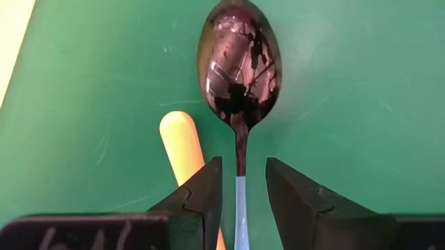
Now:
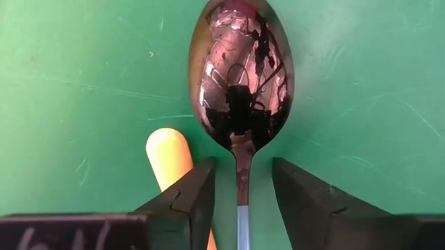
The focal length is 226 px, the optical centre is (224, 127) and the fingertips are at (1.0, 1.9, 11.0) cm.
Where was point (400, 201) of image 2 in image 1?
[371, 174]
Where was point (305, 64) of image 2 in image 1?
[291, 60]
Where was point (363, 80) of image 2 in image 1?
[338, 73]
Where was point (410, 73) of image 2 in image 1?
[375, 69]
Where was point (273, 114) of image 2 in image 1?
[264, 100]
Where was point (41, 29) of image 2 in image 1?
[72, 26]
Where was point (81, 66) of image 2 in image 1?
[105, 58]
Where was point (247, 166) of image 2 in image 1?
[244, 138]
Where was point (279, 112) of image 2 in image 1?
[269, 99]
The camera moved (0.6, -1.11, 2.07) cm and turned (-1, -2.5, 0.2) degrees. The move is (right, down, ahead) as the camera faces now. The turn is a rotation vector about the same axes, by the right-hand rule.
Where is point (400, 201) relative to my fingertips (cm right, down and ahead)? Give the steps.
Same point in image 1: (371, 174)
Lens distortion: small
With the camera's turn undone = (371, 174) rotated by (1, 2.5, -0.2) degrees = (385, 171)
Disparity in y = 171 - 201 = -30 px
Pixels from centre = 171 - 127 = 44 px
Depth = (focal length * move down - pixels from centre * move ahead) / disparity = (226 * (-1.11) - 44 * 2.07) / (-30) = (-250.86 - 91.08) / (-30) = -341.94 / (-30) = 11.4 cm
Right of the camera = (x - centre x) * depth / focal length = (400 - 224) * 11.4 / 226 = 8.9 cm
Down from the camera = (y - centre y) * depth / focal length = (201 - 127) * 11.4 / 226 = 3.7 cm
Offset = (right, down, depth) - fingertips = (8.9, 3.7, 11.4) - (1.0, 1.9, 11.0) = (7.9, 1.8, 0.4) cm
Would closing now pinch that exact spot? no
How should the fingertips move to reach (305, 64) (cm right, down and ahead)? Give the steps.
Same point in image 1: (291, 60)
Lens distortion: small
With the camera's turn undone = (291, 60) rotated by (1, 2.5, -0.2) degrees = (302, 54)
Disparity in y = 54 - 64 = -10 px
Pixels from centre = 54 - 127 = -73 px
Depth = (focal length * move down - pixels from centre * move ahead) / disparity = (226 * (-1.11) - (-73) * 2.07) / (-10) = (-250.86 - (-151.11)) / (-10) = -99.75 / (-10) = 10.0 cm
Right of the camera = (x - centre x) * depth / focal length = (305 - 224) * 10.0 / 226 = 3.6 cm
Down from the camera = (y - centre y) * depth / focal length = (64 - 127) * 10.0 / 226 = -2.8 cm
Offset = (right, down, depth) - fingertips = (3.6, -2.8, 10.0) - (1.0, 1.9, 11.0) = (2.6, -4.7, -1.0) cm
Would closing now pinch that exact spot? no
